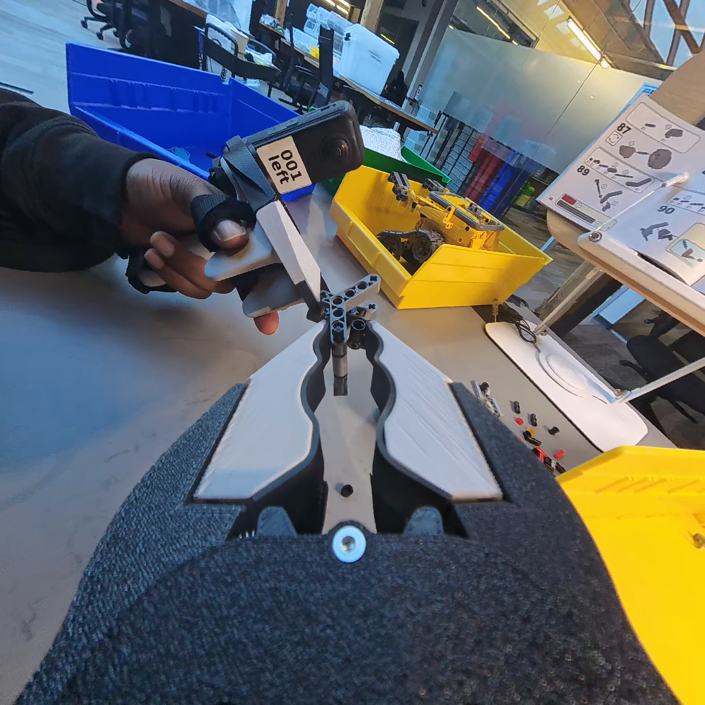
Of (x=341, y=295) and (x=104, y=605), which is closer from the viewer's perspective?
(x=104, y=605)

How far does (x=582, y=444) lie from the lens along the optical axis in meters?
0.338

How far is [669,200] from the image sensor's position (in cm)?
30.8

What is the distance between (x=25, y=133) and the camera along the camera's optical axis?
0.199 metres

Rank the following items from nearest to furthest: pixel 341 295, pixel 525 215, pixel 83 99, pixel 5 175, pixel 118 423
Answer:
1. pixel 341 295
2. pixel 118 423
3. pixel 5 175
4. pixel 83 99
5. pixel 525 215

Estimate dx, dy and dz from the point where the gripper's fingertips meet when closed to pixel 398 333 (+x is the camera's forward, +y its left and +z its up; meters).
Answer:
(0.201, -0.055, 0.008)

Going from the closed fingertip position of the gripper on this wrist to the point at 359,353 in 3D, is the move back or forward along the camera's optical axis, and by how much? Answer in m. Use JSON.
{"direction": "forward", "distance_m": 0.150}

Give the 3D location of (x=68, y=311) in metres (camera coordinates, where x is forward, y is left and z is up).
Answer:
(0.215, 0.206, 0.030)

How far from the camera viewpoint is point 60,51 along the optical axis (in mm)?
2464

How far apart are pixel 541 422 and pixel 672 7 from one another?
514.8cm

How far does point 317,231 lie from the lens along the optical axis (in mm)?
468

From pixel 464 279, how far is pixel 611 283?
6.023 feet

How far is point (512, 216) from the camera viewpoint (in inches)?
183.83

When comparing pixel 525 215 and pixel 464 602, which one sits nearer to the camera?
pixel 464 602

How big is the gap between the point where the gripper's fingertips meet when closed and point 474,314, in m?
0.376

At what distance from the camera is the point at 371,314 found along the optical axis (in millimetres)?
161

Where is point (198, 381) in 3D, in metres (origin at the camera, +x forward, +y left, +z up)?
(0.215, 0.112, -0.021)

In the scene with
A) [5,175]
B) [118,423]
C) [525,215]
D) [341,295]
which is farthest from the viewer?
[525,215]

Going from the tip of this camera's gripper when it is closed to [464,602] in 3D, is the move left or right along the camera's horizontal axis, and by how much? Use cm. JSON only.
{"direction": "right", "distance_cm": 1.7}

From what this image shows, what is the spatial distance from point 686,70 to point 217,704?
1.906 ft

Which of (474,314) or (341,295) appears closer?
(341,295)

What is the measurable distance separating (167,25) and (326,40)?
129.7 centimetres

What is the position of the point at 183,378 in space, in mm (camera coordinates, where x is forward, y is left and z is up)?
(213, 122, -18)

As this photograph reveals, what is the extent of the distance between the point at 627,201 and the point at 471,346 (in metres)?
0.226

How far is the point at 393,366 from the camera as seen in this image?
0.102 meters

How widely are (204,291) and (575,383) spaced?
1.547 feet

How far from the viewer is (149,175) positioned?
0.200 meters
